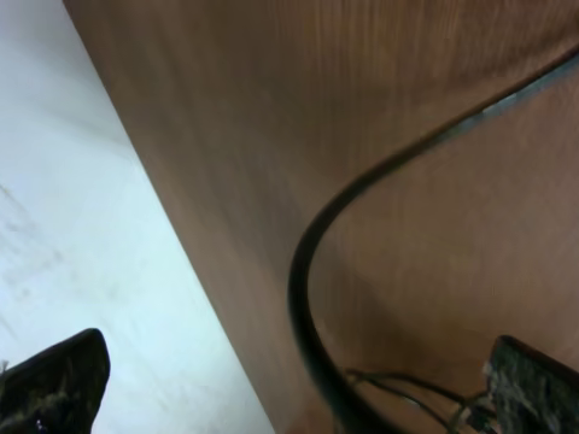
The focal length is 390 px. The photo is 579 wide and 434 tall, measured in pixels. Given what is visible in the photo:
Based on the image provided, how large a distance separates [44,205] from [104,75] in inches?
4.81

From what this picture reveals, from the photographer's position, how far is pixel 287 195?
30.9cm

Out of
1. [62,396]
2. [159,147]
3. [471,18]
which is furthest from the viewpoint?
[159,147]

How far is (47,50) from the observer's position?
0.298 m

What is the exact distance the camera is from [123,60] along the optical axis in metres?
0.303

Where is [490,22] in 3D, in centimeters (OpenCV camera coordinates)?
(8.0, -7.8, 15.2)

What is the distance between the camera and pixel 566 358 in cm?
26.2

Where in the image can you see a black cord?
[300, 264]

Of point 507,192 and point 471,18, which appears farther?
point 507,192

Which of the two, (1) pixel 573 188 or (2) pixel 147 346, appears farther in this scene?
(2) pixel 147 346

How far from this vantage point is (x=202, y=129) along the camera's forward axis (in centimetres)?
30.9

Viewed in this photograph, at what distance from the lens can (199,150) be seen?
331 millimetres

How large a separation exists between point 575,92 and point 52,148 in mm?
357

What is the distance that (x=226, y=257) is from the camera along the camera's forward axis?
0.455 metres

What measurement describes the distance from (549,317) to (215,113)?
26.4 centimetres

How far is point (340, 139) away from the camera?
0.238 m

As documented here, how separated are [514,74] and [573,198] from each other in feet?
0.228

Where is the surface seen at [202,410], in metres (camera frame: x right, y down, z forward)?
(-0.161, 0.358, 0.726)
